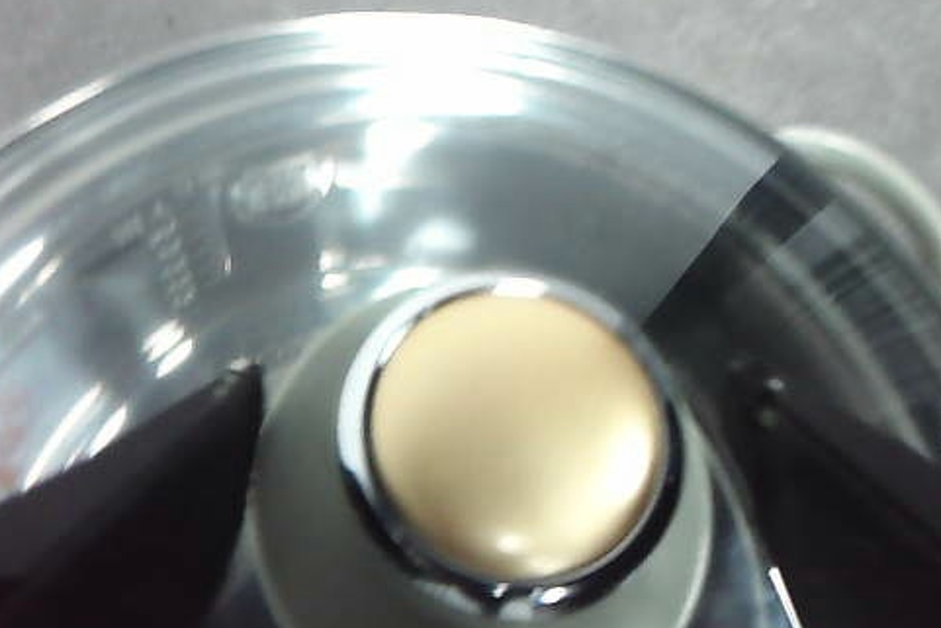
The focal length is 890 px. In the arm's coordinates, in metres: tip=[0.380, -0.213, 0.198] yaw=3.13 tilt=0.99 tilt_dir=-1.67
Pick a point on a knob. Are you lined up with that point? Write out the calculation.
Knob: pixel (519, 448)
Going straight down, the gripper lands at: (495, 388)
Error right in the picture: about 0.001 m
Error up in the picture: about -0.014 m
Picture right, in the arm's axes = (cos(yaw), sin(yaw)) = (cos(3.13), sin(3.13)) = (-1.000, 0.012)
Picture up, in the arm's axes = (-sin(yaw), cos(yaw)) = (-0.012, -1.000)
Move = error right * picture right + error up * picture up = 0.001 * (-1.000, 0.012) + (-0.014) * (-0.012, -1.000) = (-0.001, 0.014) m
Target = tip + move = (0.380, -0.213) + (-0.001, 0.014) = (0.379, -0.199) m
Length of the move = sqrt((-0.001)^2 + 0.014^2) = 0.014 m
Lined up (within 0.02 m)? 0.014 < 0.02, so yes
